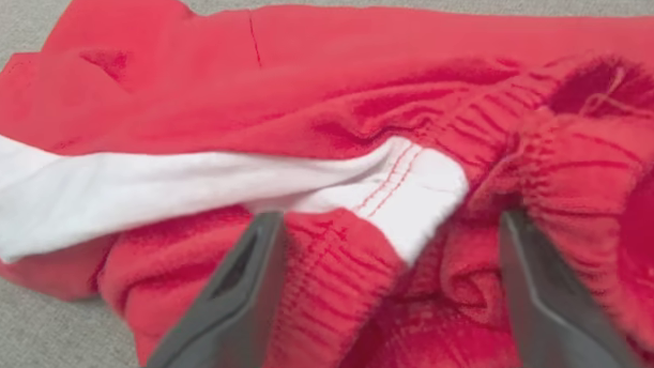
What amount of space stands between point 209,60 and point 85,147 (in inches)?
2.24

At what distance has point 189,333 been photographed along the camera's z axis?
0.08 m

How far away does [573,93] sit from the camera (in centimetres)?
10.4

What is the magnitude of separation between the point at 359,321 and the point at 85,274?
0.09 meters

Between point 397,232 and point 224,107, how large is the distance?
0.191ft

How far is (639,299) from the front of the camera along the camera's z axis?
9.4cm

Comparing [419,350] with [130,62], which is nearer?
[419,350]

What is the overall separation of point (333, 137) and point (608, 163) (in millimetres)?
58

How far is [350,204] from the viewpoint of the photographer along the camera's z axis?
111mm

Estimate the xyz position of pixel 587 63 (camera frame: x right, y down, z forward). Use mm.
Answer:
(53, -25, 103)

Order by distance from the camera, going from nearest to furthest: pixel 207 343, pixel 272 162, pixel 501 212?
pixel 207 343
pixel 501 212
pixel 272 162

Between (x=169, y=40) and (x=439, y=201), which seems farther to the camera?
(x=169, y=40)

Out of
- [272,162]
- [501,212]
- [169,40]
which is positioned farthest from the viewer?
[169,40]

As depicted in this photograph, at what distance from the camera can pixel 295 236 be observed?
0.359 feet

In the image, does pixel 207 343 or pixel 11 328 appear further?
pixel 11 328

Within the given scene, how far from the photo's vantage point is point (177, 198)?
12.7cm

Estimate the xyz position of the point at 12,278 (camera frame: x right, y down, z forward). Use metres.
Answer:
(-0.106, 0.032, 0.191)

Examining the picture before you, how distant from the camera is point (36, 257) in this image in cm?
15.6

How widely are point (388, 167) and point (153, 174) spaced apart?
0.188 feet

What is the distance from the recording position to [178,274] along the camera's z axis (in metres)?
0.13

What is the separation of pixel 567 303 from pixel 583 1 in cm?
14.6

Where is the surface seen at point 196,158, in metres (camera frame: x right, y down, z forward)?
(-0.030, -0.006, 0.127)

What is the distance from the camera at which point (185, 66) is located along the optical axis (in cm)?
19.6
